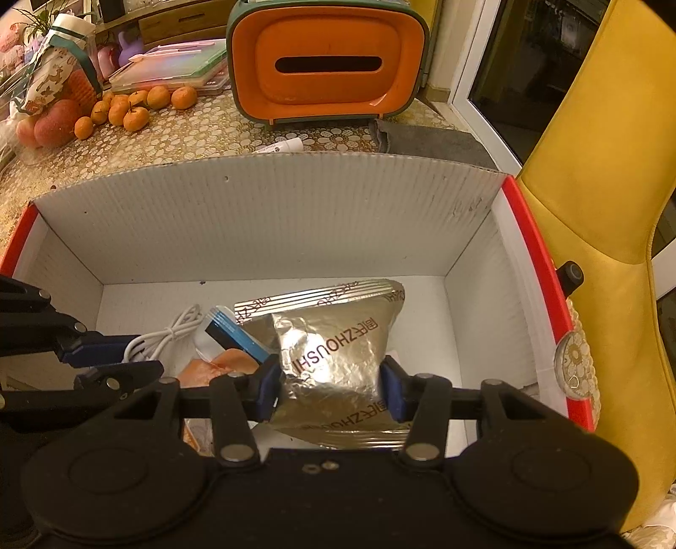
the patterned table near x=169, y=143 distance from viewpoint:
30.1 cm
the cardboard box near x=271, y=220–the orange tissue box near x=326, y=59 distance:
19.3 cm
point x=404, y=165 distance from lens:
13.9 cm
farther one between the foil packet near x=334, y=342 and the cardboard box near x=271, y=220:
the cardboard box
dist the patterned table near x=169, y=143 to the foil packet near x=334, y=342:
31.9 cm
